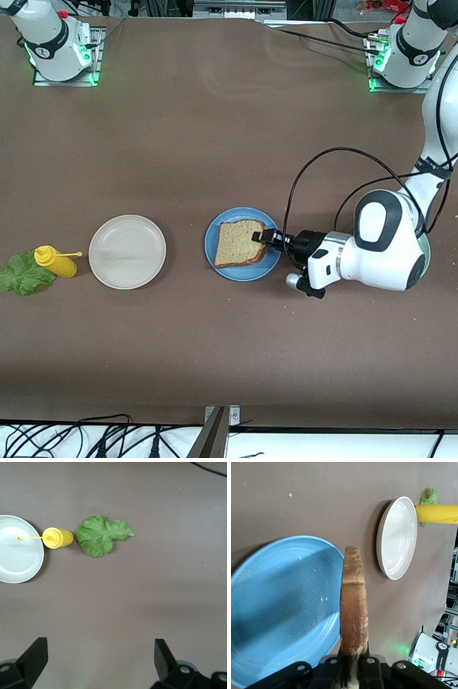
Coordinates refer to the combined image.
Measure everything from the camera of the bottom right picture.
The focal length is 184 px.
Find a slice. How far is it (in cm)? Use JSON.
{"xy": [354, 608], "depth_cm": 10.7}
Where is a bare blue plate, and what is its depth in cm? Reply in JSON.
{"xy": [275, 603], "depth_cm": 22.9}
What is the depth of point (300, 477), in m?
0.233
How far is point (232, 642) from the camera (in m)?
0.192
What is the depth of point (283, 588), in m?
0.234
